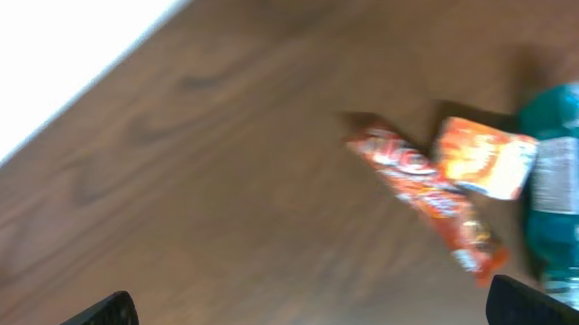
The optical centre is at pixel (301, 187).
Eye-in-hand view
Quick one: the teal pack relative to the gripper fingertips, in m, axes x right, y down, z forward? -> (0.199, -0.041, 0.163)
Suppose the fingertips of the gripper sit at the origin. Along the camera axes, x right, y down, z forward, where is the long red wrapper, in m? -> (0.107, -0.028, 0.211)
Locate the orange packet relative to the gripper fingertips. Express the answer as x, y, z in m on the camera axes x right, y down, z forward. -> (0.155, -0.060, 0.197)
